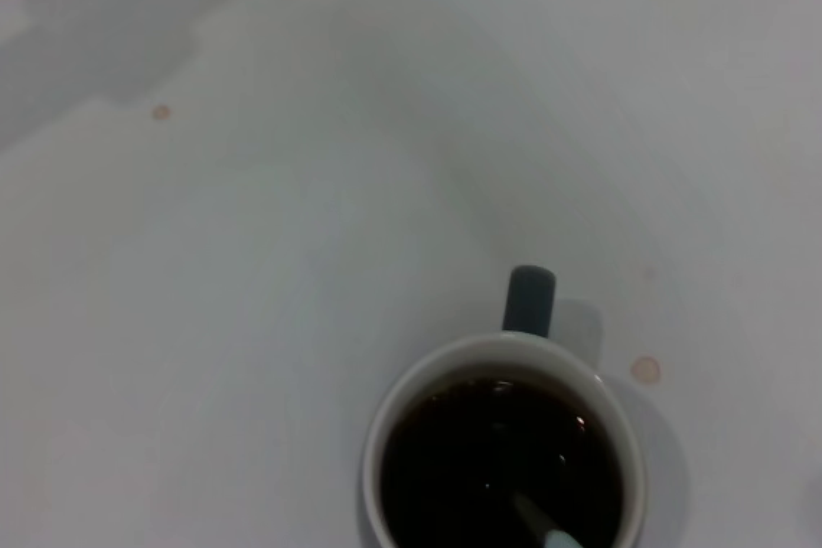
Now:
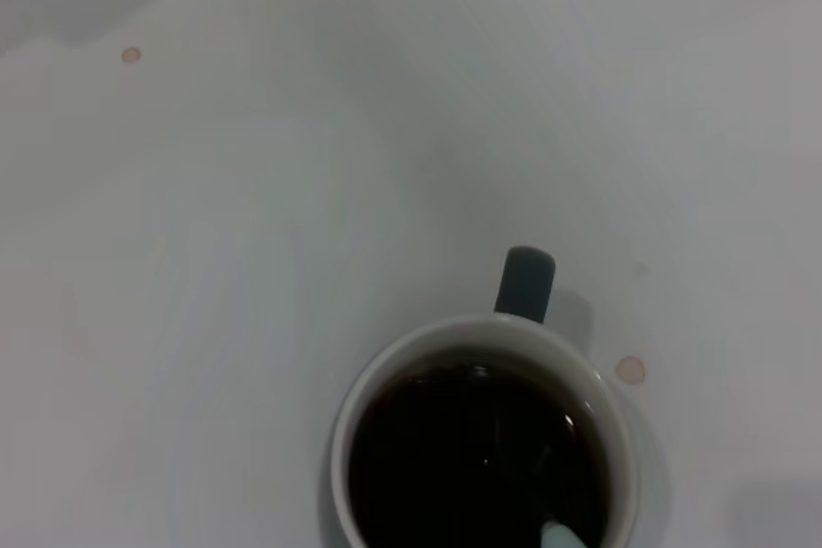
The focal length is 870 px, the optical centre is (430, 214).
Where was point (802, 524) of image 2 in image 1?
[814, 507]
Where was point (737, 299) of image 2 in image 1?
[744, 298]
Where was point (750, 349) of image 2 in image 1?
[758, 345]
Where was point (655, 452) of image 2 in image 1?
[671, 446]
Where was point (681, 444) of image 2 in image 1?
[696, 438]
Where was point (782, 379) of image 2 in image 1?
[790, 372]
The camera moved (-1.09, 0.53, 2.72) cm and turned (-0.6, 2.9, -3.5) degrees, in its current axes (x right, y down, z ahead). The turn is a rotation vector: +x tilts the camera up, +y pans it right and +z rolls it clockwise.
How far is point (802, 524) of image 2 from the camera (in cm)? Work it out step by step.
Match in image 1: (814, 507)
Lens distortion: small
Corrected for the turn = (814, 507) rotated by (0.6, -2.9, 3.5) degrees = (744, 512)
Parallax in x = 744 - 802 = -58 px
Pixels from centre = 744 - 430 = 314 px
Depth = (focal length * move right - pixels from centre * move ahead) / parallax = (870 * (-1.09) - 314 * 2.72) / (-58) = (-948.3 - 854.08) / (-58) = -1802.38 / (-58) = 31.1 cm
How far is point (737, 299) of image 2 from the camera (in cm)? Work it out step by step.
Match in image 1: (744, 298)
Lens distortion: small
Corrected for the turn = (744, 298) rotated by (0.6, -2.9, 3.5) degrees = (690, 305)
Parallax in x = 690 - 737 = -47 px
Pixels from centre = 690 - 430 = 260 px
Depth = (focal length * move right - pixels from centre * move ahead) / parallax = (870 * (-1.09) - 260 * 2.72) / (-47) = (-948.3 - 707.2) / (-47) = -1655.5 / (-47) = 35.2 cm
